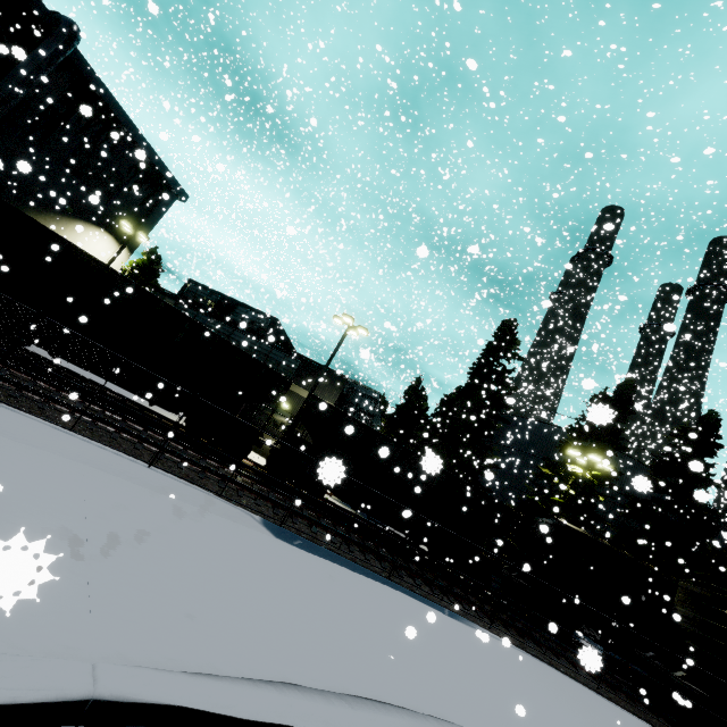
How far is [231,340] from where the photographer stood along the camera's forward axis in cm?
2922

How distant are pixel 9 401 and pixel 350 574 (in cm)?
921

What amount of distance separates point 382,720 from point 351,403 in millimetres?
25776

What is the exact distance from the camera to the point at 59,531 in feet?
14.8

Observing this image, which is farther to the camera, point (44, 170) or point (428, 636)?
point (44, 170)

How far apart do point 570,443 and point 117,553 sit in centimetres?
2530

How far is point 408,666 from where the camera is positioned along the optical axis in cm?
611

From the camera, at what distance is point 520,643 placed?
1259cm

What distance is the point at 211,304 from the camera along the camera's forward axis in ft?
113

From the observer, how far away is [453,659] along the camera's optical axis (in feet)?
24.7

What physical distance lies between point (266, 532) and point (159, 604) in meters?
6.62

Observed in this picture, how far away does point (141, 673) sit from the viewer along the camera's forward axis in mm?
3135

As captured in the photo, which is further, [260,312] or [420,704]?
[260,312]

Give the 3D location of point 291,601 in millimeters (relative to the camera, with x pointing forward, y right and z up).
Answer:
(6070, -1205, -3974)

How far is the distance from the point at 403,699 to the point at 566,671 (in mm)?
11164

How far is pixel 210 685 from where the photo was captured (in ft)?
11.2

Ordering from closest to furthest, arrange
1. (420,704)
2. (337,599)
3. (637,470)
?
(420,704) → (337,599) → (637,470)

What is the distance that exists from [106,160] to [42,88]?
5197 mm

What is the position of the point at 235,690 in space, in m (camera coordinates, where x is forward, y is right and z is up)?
(3.50, -1.23, -3.14)

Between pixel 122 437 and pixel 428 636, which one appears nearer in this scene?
pixel 428 636

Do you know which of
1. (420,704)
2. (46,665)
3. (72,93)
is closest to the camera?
(46,665)

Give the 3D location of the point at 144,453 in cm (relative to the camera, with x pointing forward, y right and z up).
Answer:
(1016, -611, -253)

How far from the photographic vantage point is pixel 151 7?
16.1ft
